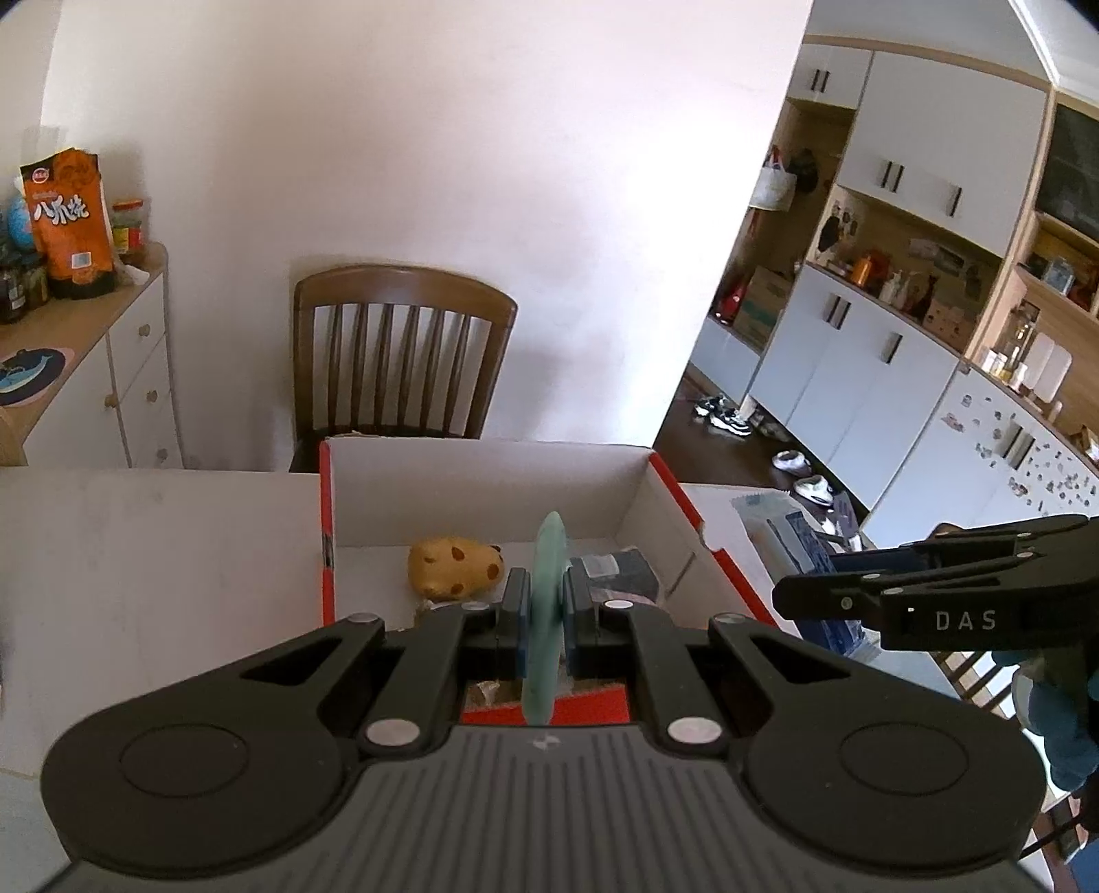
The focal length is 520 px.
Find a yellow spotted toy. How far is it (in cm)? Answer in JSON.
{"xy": [457, 567], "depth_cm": 36.9}
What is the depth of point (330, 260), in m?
0.911
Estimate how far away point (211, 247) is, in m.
0.793
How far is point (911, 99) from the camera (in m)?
1.454
